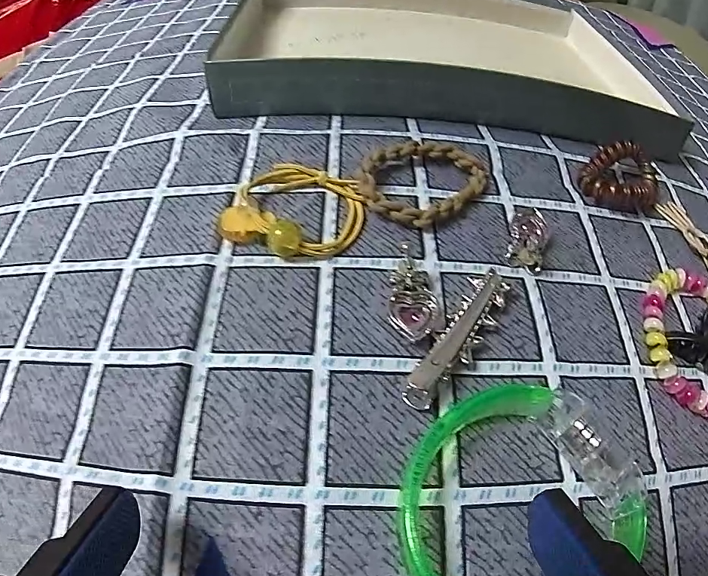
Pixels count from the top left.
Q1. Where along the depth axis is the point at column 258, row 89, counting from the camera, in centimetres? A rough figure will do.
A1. The point at column 258, row 89 sits about 22 cm away.

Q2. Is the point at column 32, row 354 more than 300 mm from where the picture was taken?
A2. no

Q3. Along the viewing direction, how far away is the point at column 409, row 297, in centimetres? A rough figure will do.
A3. Close to 16 cm.

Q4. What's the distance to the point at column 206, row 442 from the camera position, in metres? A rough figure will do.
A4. It's 0.13 m away.

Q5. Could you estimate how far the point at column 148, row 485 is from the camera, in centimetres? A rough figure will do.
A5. Estimated at 12 cm.

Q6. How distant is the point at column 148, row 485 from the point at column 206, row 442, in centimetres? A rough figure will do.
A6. Straight line: 2 cm.

